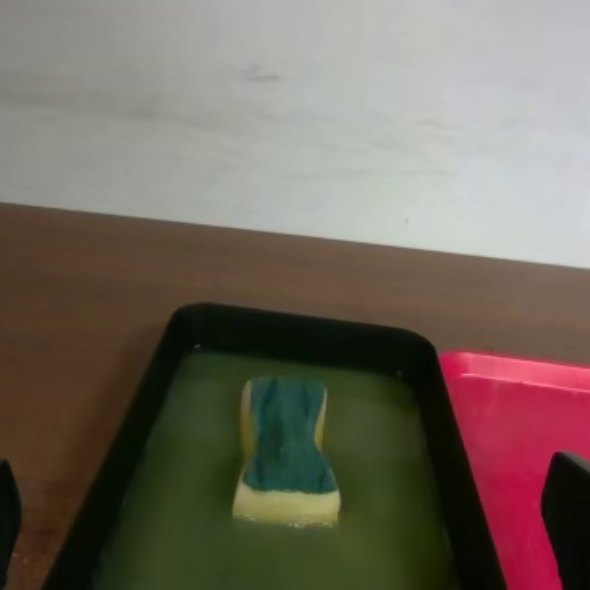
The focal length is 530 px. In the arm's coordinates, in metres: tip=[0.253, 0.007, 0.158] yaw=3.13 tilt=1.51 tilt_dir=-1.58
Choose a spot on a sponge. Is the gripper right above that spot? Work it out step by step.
Sponge: at (289, 494)
Going straight down, the gripper lands: below the image
Offset right in the image ≈ 0.019 m
Offset up in the image ≈ 0.117 m
Image right, in the arm's axes = (cos(yaw), sin(yaw)) = (cos(3.13), sin(3.13)) = (-1.000, 0.012)
Image up, in the arm's axes = (-sin(yaw), cos(yaw)) = (-0.012, -1.000)
Move = offset right · image right + offset up · image up = 0.019 · (-1.000, 0.012) + 0.117 · (-0.012, -1.000) = (-0.020, -0.117) m
Goal = tip + move = (0.253, 0.007) + (-0.020, -0.117) = (0.233, -0.110) m
Distance to move = √((-0.020)² + (-0.117)²) = 0.119 m
Lined up (within 0.02 m)? 0.119 ≥ 0.02, so no
